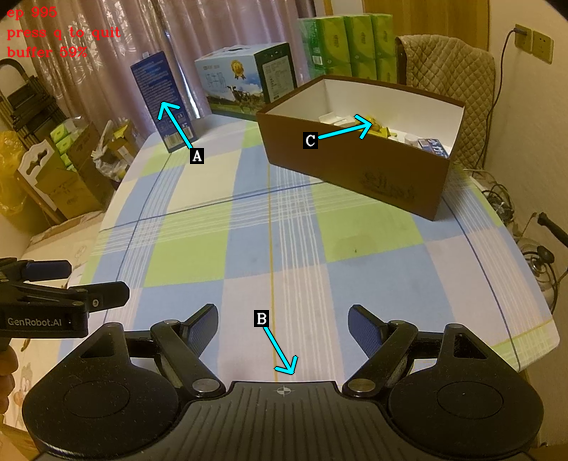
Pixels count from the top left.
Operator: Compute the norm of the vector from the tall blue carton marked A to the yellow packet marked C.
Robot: About 19.4in.
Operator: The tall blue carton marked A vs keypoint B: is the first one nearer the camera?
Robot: No.
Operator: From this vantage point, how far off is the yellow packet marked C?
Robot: About 18.9in.
